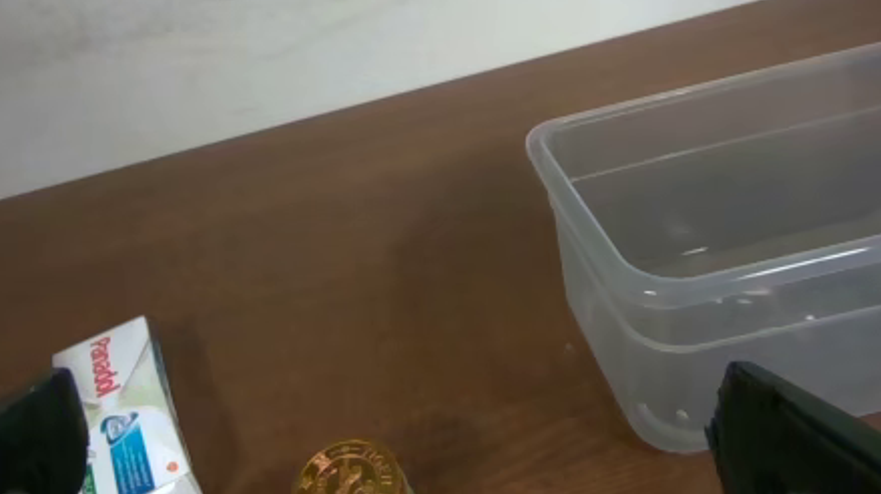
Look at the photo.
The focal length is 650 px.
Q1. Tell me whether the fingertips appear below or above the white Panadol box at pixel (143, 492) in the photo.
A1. In the photo, the fingertips are above the white Panadol box at pixel (143, 492).

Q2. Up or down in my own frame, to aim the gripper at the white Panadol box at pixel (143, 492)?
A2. It's down.

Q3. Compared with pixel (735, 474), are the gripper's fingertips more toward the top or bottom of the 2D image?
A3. The gripper's fingertips are nearer the top of the 2D image than pixel (735, 474).

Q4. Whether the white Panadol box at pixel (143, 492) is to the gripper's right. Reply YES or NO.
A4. NO

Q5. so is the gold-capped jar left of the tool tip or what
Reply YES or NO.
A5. YES

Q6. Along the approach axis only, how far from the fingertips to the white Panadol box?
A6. 0.109 m more.

